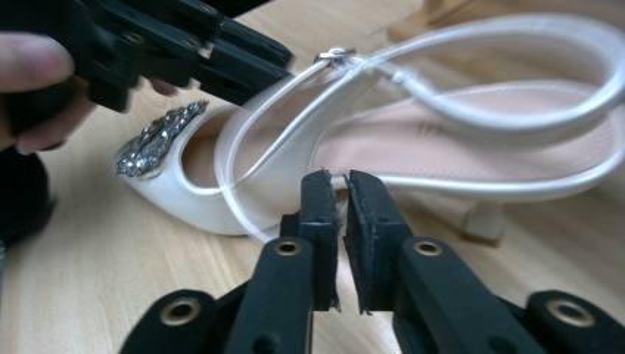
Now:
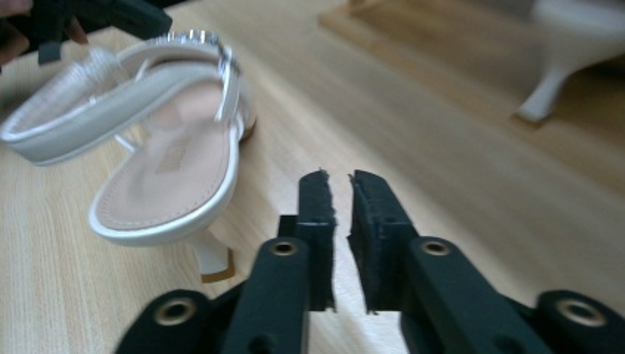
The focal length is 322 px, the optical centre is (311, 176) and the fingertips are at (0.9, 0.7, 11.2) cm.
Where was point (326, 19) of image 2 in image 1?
[397, 32]
